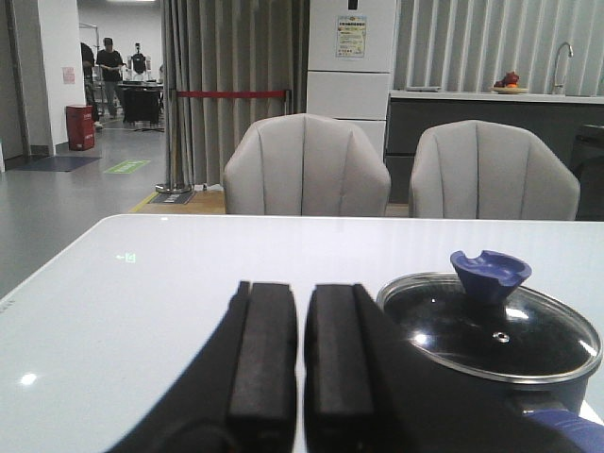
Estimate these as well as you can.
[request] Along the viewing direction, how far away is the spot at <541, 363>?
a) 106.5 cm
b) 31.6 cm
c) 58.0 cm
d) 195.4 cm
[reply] b
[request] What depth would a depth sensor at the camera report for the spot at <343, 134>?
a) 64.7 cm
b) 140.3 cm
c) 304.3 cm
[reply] b
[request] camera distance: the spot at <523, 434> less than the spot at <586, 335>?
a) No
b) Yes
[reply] b
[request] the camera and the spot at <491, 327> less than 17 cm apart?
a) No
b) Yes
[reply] a
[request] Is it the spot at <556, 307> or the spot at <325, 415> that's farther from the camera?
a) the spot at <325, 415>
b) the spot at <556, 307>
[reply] b
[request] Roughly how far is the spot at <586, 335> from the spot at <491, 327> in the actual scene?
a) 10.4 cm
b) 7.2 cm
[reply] b
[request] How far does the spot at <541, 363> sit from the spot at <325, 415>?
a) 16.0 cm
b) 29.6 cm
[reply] b
